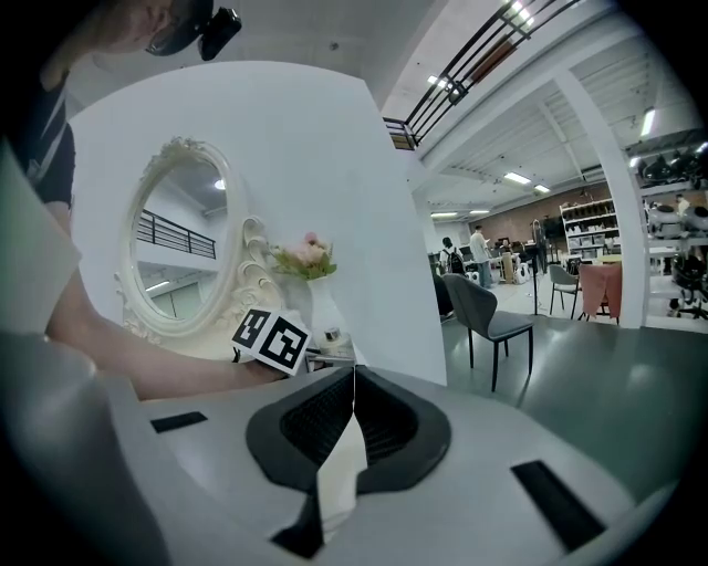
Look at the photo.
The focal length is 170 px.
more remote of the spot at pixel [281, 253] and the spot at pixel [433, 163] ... spot at pixel [433, 163]
